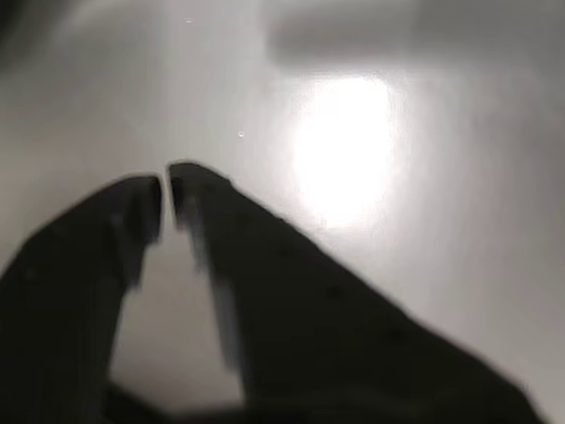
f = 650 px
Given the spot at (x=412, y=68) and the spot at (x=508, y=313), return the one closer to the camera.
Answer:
The spot at (x=412, y=68)
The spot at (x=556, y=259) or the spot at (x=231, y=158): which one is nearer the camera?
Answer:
The spot at (x=556, y=259)
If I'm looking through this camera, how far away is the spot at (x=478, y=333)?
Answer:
15.7 cm
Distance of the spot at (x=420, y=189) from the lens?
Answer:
14.1 cm
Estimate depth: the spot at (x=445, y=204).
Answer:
14.0 cm
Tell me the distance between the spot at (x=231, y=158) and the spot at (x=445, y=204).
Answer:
5.4 cm
